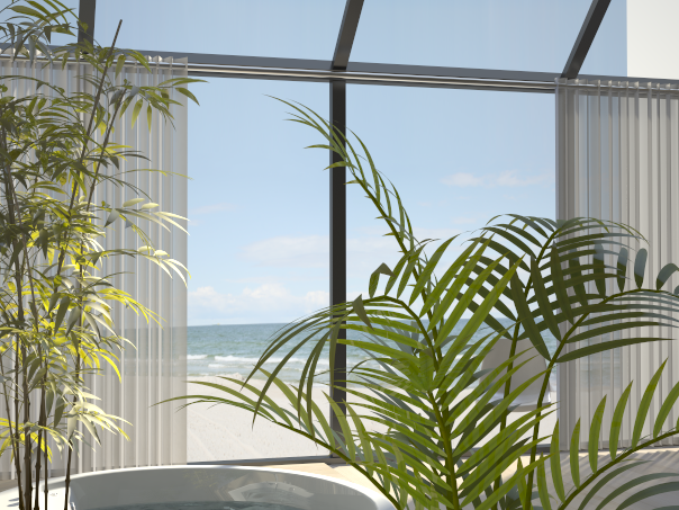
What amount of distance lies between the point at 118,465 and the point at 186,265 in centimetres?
103

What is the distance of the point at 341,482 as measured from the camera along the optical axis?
4160 mm

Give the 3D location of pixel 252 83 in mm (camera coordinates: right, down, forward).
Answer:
(-1379, -2699, 15639)

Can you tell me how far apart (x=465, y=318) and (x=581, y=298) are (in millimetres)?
14485

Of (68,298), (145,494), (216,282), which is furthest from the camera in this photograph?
(216,282)

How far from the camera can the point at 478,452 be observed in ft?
4.58

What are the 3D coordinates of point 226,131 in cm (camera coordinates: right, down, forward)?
(-178, -194, 1554)

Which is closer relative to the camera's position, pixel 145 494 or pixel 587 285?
pixel 145 494

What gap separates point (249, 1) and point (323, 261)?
4.27 metres

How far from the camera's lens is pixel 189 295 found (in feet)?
50.4

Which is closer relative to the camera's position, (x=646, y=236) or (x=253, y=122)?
(x=646, y=236)

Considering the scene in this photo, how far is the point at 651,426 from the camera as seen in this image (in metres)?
5.75

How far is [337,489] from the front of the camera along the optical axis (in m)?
4.13

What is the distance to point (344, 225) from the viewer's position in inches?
210

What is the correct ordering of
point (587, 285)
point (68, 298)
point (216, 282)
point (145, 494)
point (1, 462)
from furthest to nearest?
point (216, 282) > point (587, 285) > point (1, 462) > point (145, 494) > point (68, 298)

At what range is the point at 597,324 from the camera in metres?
5.67

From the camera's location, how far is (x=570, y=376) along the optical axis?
5.65m

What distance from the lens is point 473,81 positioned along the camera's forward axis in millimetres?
5434

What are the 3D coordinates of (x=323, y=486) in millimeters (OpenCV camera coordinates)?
(-70, 976, 4208)

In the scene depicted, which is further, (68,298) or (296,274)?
(296,274)

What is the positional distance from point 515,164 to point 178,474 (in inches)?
487

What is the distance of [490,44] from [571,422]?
11.3m

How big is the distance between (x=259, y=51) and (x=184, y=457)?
1153 centimetres
